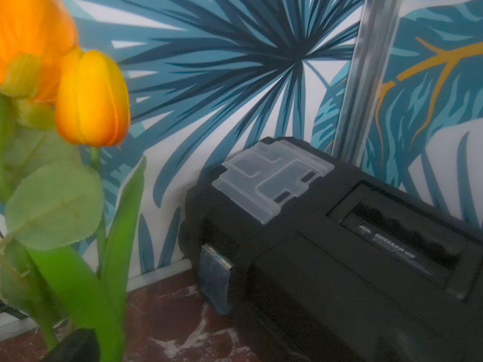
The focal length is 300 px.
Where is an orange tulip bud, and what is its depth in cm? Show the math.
Pixel: (92, 95)
Opposite edges: (90, 145), (97, 51)
Apparent span = sqrt((97 - 90)**2 + (145 - 51)**2) = 94 px
Physical span ~ 4.3 cm
Depth = focal length * physical span / apparent span = 300 * 4.3 / 94 = 13.7 cm
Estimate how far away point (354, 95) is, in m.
0.453
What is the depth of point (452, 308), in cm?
22.5
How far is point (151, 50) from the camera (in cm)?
32.4
